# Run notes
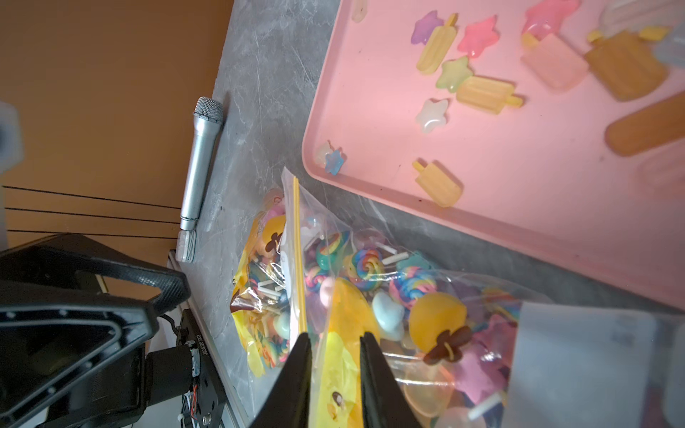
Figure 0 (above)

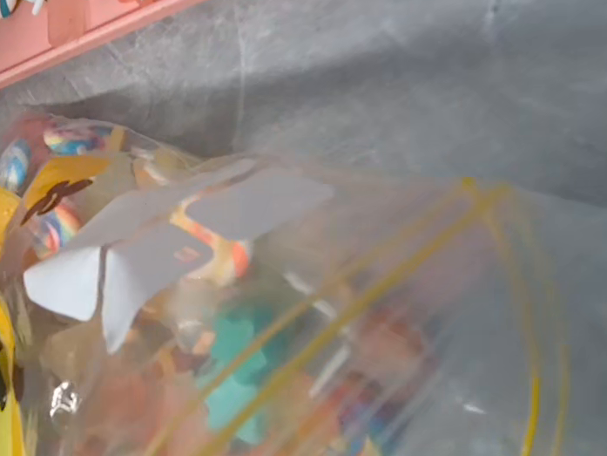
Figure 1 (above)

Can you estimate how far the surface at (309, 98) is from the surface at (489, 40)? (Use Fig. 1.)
It's about 4.7 centimetres.
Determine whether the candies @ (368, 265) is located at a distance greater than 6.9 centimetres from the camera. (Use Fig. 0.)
Yes
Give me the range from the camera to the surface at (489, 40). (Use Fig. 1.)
It's roughly 16.2 centimetres from the lens.
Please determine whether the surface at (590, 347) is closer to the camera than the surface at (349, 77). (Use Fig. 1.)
Yes
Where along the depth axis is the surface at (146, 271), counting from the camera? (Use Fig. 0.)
13.5 centimetres or so.
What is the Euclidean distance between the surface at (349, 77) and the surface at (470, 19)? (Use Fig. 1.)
About 3.2 centimetres.
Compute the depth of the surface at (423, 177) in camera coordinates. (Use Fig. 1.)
It's roughly 16.8 centimetres from the lens.
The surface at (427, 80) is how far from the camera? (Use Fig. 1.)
Roughly 16.8 centimetres.
